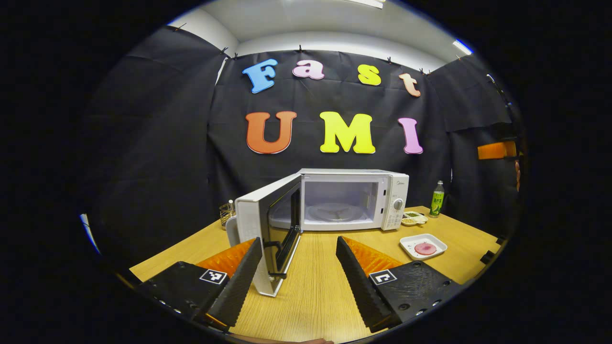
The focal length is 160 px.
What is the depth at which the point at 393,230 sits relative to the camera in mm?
466

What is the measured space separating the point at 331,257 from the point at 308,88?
3.249 ft

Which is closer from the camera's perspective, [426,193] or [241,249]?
[241,249]

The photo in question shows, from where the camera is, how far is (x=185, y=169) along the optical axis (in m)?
0.62

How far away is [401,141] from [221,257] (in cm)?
101.2

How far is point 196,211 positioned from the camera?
681mm

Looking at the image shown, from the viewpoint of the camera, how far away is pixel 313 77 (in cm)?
82.0

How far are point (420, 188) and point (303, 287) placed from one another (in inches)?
37.15

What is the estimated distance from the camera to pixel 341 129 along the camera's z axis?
2.696ft

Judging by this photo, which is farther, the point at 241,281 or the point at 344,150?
the point at 344,150

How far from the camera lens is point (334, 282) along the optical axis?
24.0cm

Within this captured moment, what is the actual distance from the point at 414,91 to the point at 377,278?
1350 millimetres

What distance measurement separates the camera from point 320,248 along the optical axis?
1.283ft

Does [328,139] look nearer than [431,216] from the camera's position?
No

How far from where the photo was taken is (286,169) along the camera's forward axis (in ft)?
2.68

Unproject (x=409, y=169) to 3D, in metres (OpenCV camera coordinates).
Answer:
(0.659, -0.030, 0.782)

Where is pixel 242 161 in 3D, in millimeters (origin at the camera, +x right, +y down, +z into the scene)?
(-337, -78, 798)

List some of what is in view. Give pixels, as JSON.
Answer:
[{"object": "bright light panel", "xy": [461, 47]}, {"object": "light wooden tabletop", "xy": [315, 296]}, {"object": "white ceiling", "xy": [287, 19]}]
